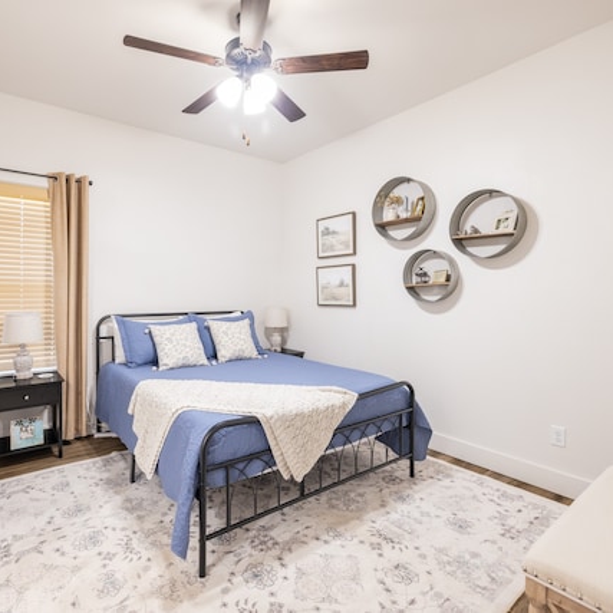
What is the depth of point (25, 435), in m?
3.20
